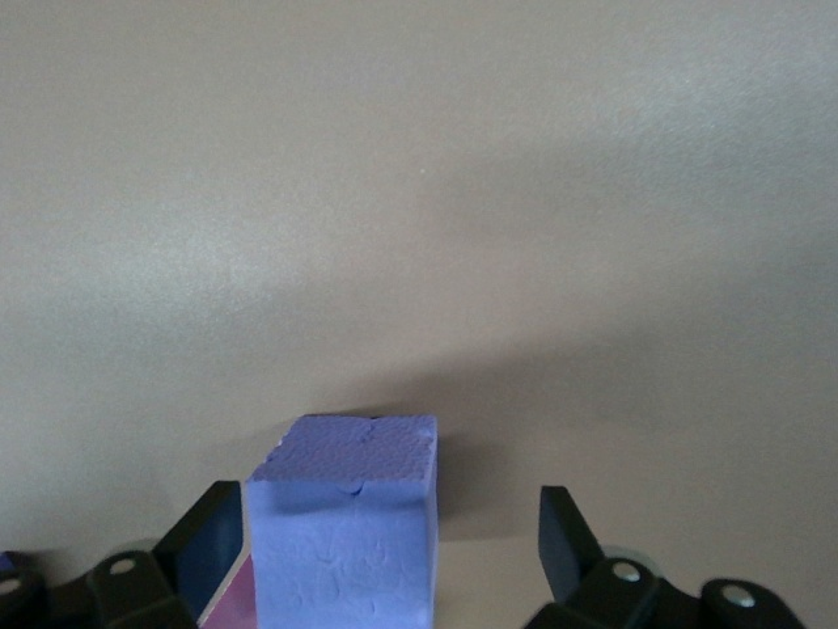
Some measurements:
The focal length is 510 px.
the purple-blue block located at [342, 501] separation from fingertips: 17 millimetres
